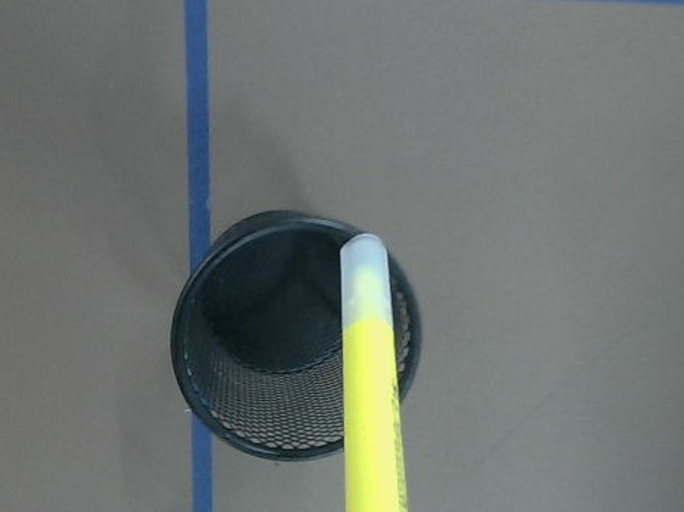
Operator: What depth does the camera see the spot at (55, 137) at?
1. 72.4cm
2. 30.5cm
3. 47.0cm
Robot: 2
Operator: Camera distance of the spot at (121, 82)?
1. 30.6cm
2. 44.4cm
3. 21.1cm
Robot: 1
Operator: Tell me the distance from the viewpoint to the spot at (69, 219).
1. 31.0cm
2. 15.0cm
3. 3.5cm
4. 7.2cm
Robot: 1
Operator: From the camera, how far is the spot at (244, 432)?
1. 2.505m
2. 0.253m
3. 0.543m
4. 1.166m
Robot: 2
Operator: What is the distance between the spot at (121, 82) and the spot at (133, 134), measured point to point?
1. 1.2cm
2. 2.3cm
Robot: 2
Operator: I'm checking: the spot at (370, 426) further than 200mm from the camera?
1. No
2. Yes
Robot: 1
